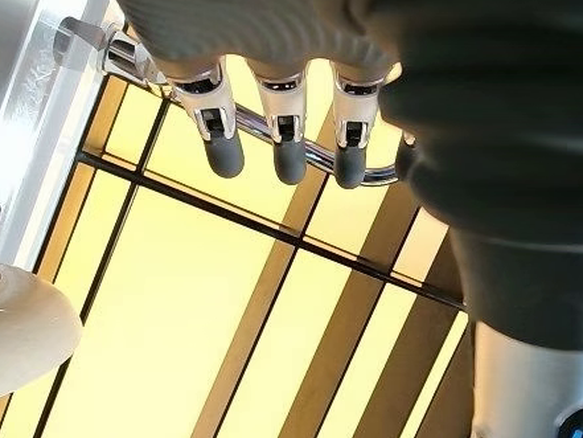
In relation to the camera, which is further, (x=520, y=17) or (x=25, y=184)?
(x=25, y=184)

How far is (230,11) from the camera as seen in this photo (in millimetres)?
86

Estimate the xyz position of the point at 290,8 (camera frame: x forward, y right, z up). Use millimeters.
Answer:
(82, 0, 38)

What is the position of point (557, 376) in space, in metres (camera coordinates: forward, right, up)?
(0.061, 0.042, -0.025)

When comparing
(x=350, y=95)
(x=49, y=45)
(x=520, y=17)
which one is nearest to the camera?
(x=520, y=17)

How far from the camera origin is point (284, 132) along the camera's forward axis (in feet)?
0.581

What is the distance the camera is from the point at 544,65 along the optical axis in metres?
0.049

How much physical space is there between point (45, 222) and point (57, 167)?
0.241 feet

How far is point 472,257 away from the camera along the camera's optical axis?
65 millimetres

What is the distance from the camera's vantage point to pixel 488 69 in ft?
0.174

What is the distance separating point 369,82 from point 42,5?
436 mm

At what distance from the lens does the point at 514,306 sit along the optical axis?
6.2cm

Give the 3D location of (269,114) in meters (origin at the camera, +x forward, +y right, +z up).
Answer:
(0.173, -0.008, 0.041)

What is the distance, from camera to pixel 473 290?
68mm

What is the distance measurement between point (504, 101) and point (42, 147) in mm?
544

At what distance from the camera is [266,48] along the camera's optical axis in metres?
0.096

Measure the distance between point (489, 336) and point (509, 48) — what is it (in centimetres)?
4.4

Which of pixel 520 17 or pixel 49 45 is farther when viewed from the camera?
pixel 49 45

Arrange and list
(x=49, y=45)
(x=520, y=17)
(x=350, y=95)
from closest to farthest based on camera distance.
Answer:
1. (x=520, y=17)
2. (x=350, y=95)
3. (x=49, y=45)

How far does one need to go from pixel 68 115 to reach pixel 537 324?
1.846ft

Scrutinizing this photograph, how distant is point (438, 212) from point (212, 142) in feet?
0.367

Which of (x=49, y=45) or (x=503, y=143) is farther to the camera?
(x=49, y=45)

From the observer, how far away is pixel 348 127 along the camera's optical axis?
17.2 cm
